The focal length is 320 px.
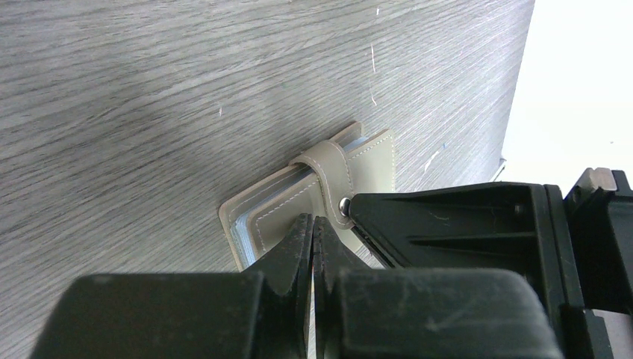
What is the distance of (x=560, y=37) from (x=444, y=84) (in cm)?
29.0

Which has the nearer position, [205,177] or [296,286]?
[296,286]

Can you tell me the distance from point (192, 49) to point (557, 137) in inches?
22.59

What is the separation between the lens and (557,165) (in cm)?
52.2

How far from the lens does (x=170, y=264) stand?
128mm

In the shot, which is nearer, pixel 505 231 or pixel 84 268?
pixel 84 268

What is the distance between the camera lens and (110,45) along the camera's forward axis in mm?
92

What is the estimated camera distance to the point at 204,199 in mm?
131

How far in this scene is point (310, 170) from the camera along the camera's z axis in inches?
6.03

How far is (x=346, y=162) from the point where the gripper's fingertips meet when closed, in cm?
3.4

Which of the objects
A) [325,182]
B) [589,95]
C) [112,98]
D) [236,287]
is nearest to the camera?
[236,287]

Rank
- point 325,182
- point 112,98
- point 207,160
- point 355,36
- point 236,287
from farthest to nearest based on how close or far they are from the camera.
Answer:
point 355,36
point 325,182
point 207,160
point 112,98
point 236,287

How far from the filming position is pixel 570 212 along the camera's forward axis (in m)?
0.116

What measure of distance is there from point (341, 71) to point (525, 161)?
51.7 centimetres

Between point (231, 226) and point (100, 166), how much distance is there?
0.054m

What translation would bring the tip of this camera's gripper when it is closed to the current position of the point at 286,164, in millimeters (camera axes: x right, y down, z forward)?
(-13, -26, 11)

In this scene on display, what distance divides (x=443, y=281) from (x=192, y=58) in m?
0.109

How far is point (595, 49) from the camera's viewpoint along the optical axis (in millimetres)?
416

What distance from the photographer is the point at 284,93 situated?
0.481 feet

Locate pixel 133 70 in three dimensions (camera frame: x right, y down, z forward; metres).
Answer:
(-0.056, -0.034, 0.098)

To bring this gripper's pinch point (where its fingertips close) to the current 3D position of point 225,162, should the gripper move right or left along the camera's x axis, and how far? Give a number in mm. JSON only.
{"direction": "left", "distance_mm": 35}

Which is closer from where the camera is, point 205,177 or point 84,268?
point 84,268

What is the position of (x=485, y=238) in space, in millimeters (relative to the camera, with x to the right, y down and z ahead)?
(66, 22, 125)

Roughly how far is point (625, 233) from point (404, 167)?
170 millimetres

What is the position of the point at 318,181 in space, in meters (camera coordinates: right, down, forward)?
(0.001, 0.000, 0.150)

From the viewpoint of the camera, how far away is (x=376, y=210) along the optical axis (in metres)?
0.155

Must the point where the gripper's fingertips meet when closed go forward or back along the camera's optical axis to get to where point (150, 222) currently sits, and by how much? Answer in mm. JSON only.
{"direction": "back", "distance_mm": 33}
